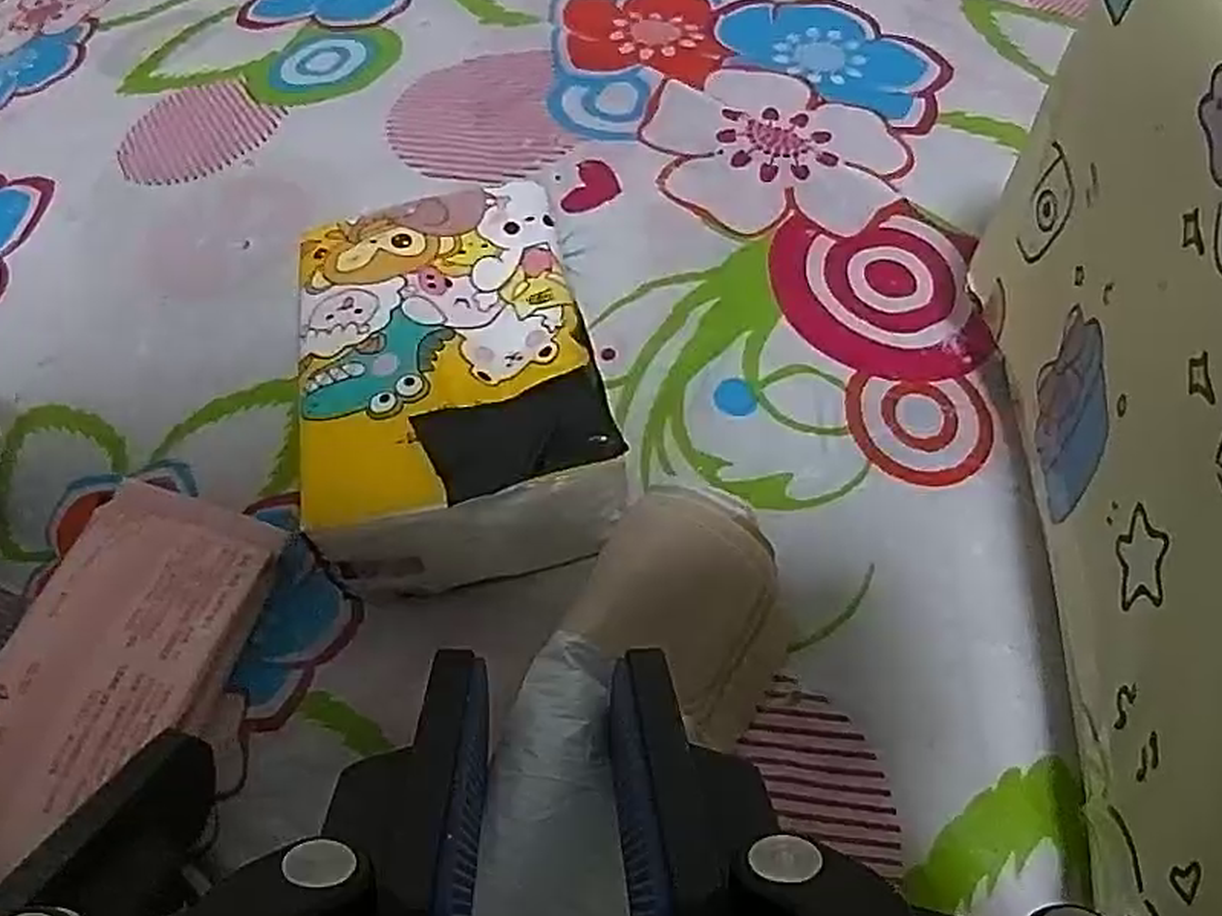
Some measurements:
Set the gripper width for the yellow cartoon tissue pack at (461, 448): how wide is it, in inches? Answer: 1.9
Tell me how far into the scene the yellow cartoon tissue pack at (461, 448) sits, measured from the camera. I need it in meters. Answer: 0.146
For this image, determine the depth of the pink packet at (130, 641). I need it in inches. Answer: 5.7
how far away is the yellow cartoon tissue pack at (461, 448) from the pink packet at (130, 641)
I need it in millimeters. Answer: 64
